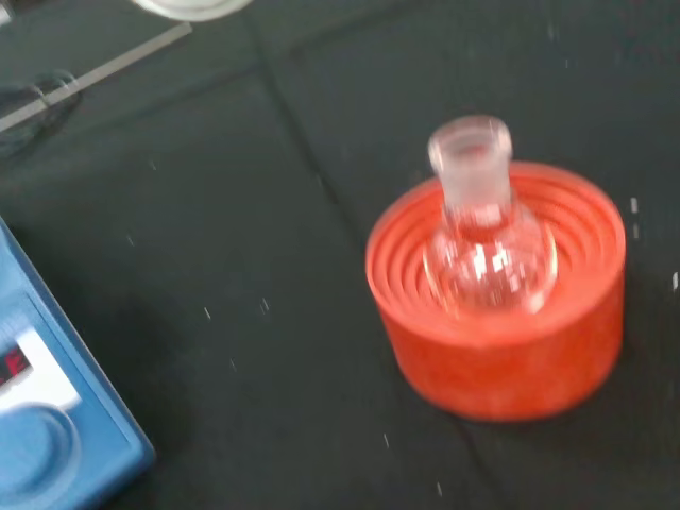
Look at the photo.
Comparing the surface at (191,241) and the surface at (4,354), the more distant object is the surface at (191,241).
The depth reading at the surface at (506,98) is 39 centimetres.
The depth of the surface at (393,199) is 35 centimetres.
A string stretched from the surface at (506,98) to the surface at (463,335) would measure 22 centimetres.
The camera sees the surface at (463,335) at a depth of 22 centimetres.
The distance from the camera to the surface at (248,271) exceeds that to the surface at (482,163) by 13 centimetres.
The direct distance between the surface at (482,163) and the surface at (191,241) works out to 21 centimetres.
